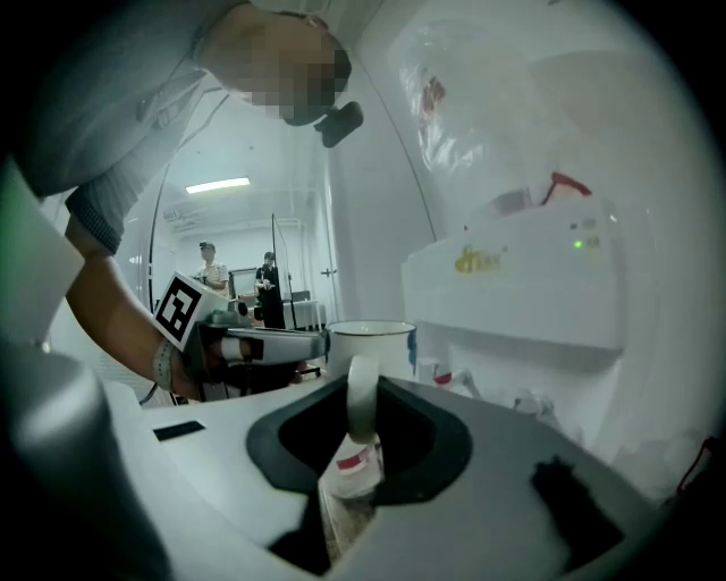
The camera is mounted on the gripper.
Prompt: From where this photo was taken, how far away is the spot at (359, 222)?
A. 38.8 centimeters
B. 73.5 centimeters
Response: B. 73.5 centimeters

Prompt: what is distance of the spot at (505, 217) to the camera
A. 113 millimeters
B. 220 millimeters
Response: A. 113 millimeters

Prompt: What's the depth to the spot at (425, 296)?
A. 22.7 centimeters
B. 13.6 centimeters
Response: A. 22.7 centimeters

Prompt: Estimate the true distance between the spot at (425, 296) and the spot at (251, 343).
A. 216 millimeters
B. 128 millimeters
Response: A. 216 millimeters

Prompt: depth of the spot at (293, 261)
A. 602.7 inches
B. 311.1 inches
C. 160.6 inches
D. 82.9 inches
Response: C. 160.6 inches

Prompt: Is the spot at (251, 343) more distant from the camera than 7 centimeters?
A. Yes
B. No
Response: A. Yes

